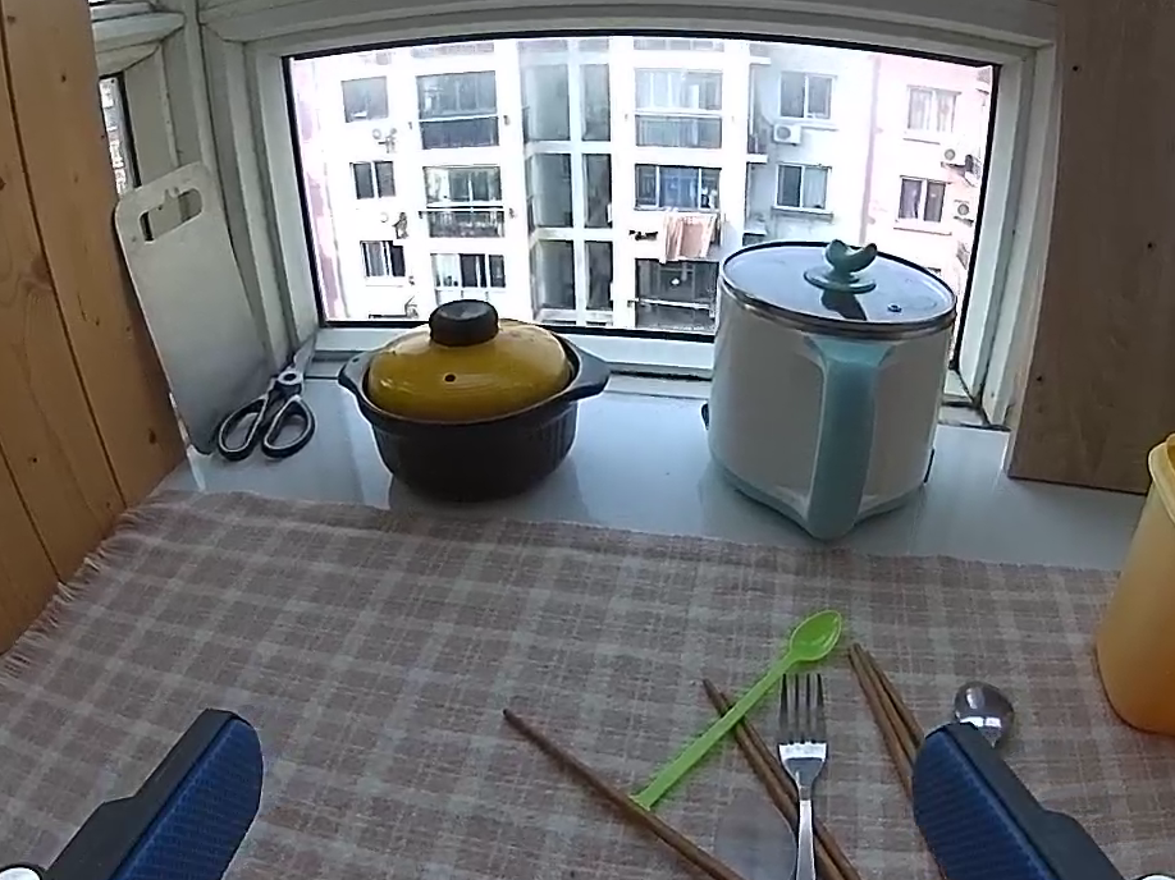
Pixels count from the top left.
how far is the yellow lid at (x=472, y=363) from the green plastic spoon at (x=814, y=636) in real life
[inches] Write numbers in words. Eleven inches
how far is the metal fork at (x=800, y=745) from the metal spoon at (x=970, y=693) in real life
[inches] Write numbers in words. Four inches
